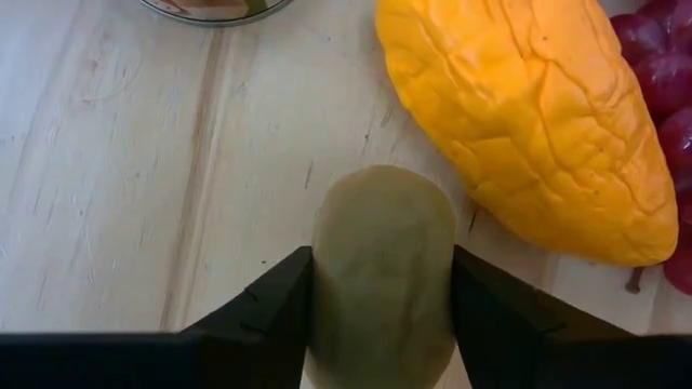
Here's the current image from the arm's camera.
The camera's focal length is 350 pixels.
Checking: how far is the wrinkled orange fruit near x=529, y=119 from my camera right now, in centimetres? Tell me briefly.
The z-distance from the camera to the wrinkled orange fruit near x=529, y=119 is 8.4 centimetres.
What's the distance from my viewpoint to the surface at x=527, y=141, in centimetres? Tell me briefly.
The surface at x=527, y=141 has a depth from the camera of 8.6 centimetres.
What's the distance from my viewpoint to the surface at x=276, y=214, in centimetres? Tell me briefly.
The depth of the surface at x=276, y=214 is 12.6 centimetres.
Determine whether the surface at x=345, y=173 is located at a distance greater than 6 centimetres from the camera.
Yes.
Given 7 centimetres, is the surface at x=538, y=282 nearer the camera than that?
No.
